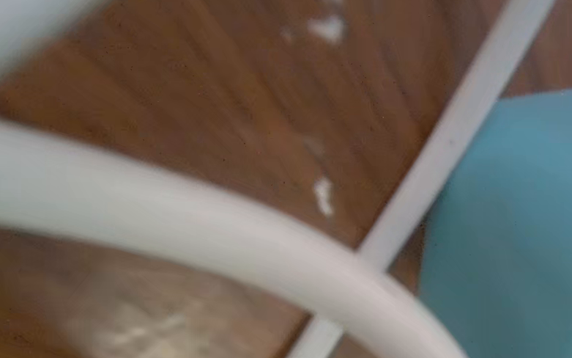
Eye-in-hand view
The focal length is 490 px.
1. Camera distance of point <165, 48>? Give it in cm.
5.5 cm
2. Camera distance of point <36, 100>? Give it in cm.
5.2 cm
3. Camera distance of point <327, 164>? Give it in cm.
6.8 cm
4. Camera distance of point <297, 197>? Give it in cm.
6.9 cm
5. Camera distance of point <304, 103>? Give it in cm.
6.4 cm
